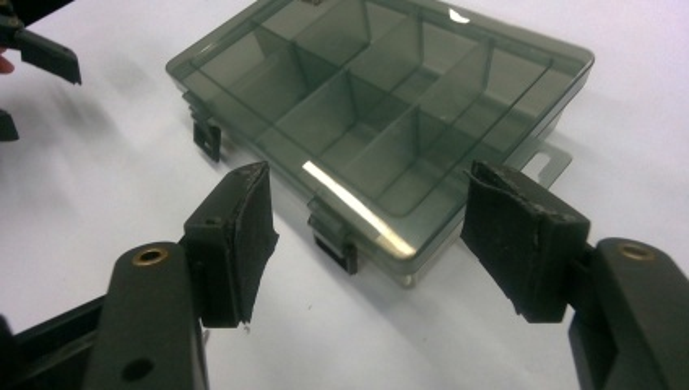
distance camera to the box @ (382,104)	190 mm
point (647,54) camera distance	210 mm
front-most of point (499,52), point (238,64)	point (499,52)
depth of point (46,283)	209 mm
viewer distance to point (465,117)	211 mm
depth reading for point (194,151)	242 mm
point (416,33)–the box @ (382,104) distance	64 mm
